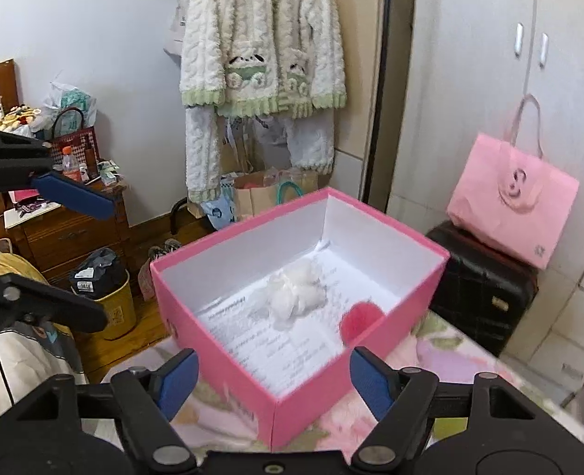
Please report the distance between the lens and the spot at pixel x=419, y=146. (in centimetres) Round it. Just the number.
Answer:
101
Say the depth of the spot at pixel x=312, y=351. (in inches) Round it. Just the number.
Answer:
15
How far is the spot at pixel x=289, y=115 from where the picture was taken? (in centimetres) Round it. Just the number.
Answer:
111
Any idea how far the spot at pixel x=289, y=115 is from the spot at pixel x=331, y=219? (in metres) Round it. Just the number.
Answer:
0.70
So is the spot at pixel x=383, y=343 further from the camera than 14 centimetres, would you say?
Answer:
Yep
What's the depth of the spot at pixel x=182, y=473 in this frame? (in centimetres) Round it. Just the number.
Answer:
5
